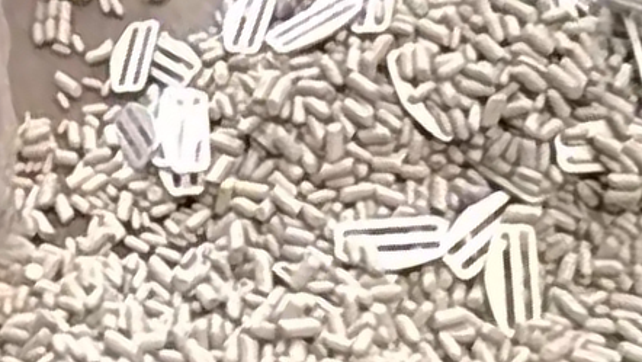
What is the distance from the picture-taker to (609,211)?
54.9cm

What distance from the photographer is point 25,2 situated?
667 millimetres

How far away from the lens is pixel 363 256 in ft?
1.693

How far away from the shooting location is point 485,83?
538mm

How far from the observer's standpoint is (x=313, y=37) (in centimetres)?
57.5

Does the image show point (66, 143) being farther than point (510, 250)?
Yes

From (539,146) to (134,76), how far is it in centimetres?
26.0

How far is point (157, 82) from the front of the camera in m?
0.616

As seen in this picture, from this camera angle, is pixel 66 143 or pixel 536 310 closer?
pixel 536 310

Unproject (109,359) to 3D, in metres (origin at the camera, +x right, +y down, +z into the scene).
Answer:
(-0.102, 0.086, 0.461)

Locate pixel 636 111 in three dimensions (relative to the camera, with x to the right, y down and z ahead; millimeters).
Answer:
(175, -39, 555)

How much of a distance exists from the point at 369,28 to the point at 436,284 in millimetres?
158

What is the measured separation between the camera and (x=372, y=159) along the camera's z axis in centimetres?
54.7

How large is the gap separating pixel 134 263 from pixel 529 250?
0.717 ft

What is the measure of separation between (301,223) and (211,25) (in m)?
0.181

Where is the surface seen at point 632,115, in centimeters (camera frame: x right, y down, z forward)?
(17.0, -3.6, 54.7)

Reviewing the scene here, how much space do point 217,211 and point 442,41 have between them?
0.532 feet

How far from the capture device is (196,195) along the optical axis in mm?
569

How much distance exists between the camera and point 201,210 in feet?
1.868

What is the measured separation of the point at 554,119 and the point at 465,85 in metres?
0.051
